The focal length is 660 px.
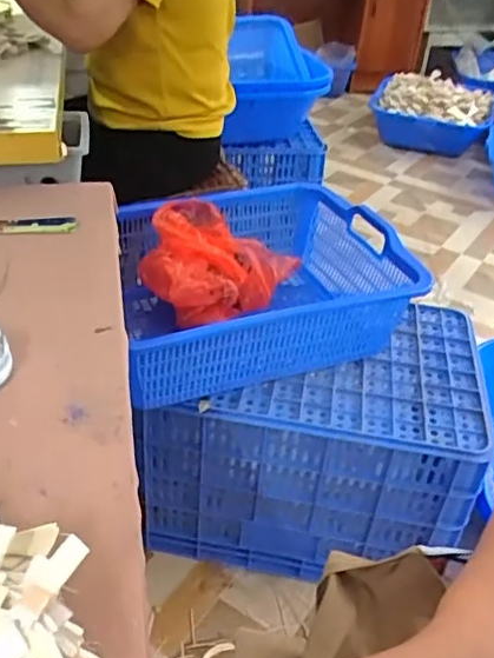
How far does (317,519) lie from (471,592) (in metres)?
0.829

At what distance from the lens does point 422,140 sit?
279.6 centimetres

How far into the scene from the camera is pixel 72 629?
368 millimetres

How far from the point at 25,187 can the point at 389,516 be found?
2.467 feet

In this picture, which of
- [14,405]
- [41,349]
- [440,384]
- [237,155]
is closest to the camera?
[14,405]

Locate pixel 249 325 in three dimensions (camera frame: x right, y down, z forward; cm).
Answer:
(0.3, -0.5, 91.6)

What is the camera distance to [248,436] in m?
1.019

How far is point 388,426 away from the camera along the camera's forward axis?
1015 mm

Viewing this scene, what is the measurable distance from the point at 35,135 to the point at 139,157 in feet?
1.439

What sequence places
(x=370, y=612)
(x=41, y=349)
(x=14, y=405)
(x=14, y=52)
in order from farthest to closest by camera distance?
(x=14, y=52)
(x=41, y=349)
(x=14, y=405)
(x=370, y=612)

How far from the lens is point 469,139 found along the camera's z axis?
8.938ft

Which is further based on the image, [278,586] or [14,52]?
[278,586]

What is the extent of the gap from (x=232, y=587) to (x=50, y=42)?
95.5 cm

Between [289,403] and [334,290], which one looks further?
[334,290]

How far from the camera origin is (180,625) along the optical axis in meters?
1.122

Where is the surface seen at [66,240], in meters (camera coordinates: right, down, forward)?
(-0.200, -0.098, 0.727)

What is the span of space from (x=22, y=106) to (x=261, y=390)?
1.733 feet

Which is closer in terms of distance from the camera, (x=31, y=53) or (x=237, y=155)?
(x=31, y=53)

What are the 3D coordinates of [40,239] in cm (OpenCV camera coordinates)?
(-22.7, -9.8, 72.0)

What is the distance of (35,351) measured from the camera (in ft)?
1.896

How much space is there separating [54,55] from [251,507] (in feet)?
2.617

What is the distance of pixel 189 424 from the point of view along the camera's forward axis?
3.364 feet

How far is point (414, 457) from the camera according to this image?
100.0cm
